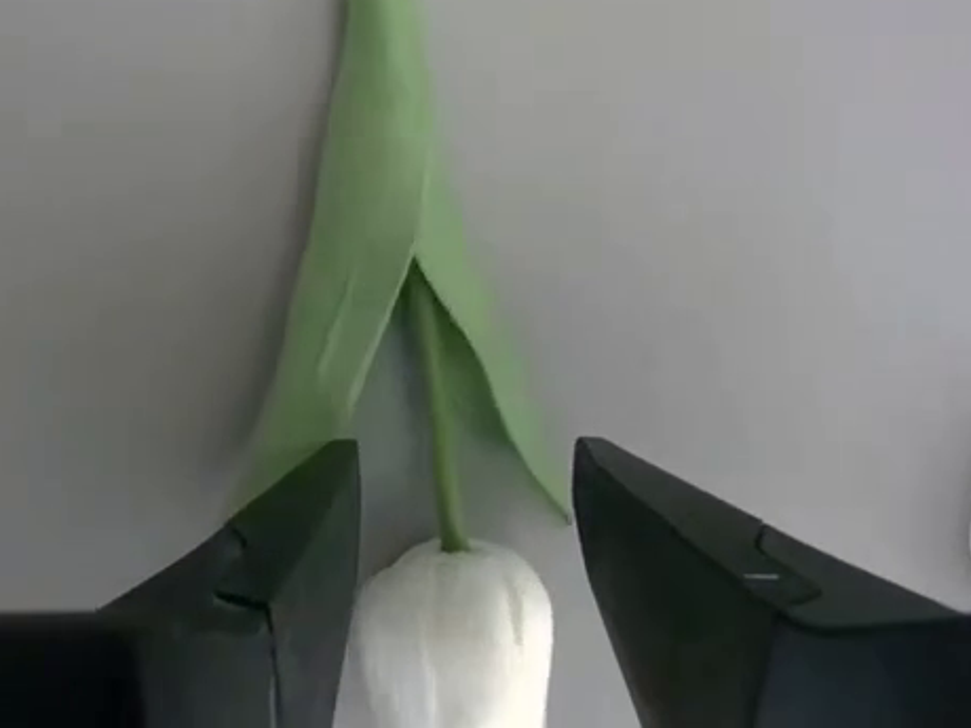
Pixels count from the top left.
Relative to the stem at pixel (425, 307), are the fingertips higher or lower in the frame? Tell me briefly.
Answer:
In the frame, the fingertips appear lower than the stem at pixel (425, 307).
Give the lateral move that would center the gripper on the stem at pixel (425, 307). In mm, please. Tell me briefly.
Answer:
About 7 mm to the left.
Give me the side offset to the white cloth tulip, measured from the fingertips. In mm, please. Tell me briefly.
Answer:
Maybe 2 mm to the left.
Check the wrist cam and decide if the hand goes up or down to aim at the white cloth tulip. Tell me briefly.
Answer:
Should be down.
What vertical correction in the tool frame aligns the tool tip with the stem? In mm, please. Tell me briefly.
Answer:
Jog 22 mm up.
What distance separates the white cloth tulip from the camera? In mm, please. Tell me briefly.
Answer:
It's about 114 mm away.
